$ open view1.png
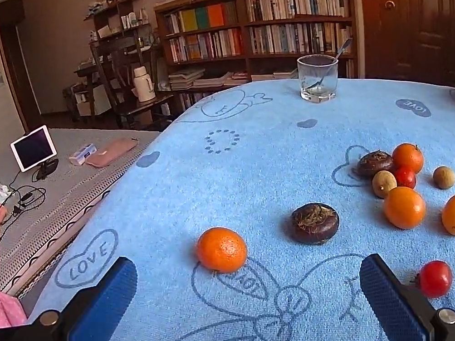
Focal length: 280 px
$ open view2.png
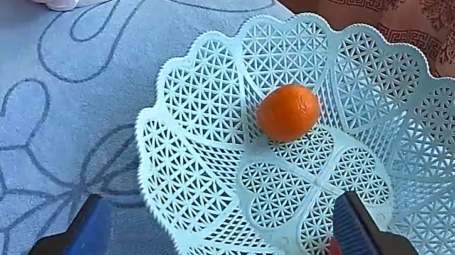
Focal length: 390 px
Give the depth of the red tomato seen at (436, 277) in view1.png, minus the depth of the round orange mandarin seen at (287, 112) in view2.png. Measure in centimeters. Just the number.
-7.9
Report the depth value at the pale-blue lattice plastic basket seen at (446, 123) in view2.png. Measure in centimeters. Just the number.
23.2
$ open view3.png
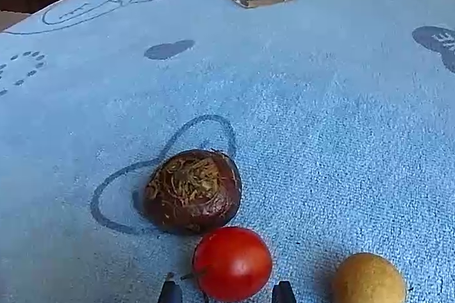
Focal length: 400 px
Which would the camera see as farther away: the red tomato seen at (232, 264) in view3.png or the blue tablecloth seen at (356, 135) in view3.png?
blue tablecloth
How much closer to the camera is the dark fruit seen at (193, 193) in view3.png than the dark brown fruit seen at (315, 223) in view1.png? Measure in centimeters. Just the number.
6.9
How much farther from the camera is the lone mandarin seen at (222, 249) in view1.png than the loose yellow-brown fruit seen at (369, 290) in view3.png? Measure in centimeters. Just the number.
8.3
